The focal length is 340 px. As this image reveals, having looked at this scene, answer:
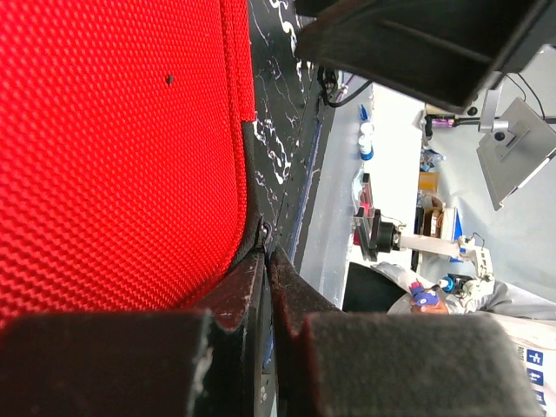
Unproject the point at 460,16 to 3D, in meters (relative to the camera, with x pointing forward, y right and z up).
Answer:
(0.135, 0.076, 0.078)

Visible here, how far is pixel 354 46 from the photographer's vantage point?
0.146 meters

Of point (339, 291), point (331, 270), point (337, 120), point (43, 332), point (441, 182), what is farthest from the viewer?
point (441, 182)

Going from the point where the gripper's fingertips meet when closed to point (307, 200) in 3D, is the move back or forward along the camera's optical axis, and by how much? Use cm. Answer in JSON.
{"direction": "forward", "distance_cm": 34.7}

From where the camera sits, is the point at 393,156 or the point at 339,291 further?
the point at 393,156

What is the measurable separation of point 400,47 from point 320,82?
39.0cm

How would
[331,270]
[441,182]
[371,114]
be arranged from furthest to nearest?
1. [441,182]
2. [371,114]
3. [331,270]

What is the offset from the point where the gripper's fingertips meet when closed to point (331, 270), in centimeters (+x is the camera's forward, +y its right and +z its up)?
(57.8, 12.8, -10.8)

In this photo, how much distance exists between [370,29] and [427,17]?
2.3 cm

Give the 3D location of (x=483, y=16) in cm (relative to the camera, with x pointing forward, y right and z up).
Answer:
(13.5, 8.5, 7.8)

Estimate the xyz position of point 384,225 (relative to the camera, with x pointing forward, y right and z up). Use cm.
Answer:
(120.7, 39.8, -5.2)

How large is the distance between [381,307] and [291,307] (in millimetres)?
1163

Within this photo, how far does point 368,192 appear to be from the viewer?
102.4cm

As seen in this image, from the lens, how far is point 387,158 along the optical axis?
257.3cm

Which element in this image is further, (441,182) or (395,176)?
(441,182)

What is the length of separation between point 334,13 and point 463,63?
0.199 feet

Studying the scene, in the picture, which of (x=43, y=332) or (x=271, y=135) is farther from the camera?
(x=271, y=135)

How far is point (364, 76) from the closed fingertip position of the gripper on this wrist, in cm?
9.2

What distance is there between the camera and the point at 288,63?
393 mm

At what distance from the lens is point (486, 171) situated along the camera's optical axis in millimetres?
934

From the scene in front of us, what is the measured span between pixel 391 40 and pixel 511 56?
5.0 centimetres

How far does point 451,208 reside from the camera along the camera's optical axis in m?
2.478

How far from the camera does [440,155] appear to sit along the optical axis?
284.6cm

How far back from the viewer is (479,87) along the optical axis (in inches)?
5.68

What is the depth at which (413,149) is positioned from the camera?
2630 millimetres

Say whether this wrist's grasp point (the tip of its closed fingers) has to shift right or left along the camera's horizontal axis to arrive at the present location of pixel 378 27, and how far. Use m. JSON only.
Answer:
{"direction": "right", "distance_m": 0.046}

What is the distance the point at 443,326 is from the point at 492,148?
1.136m
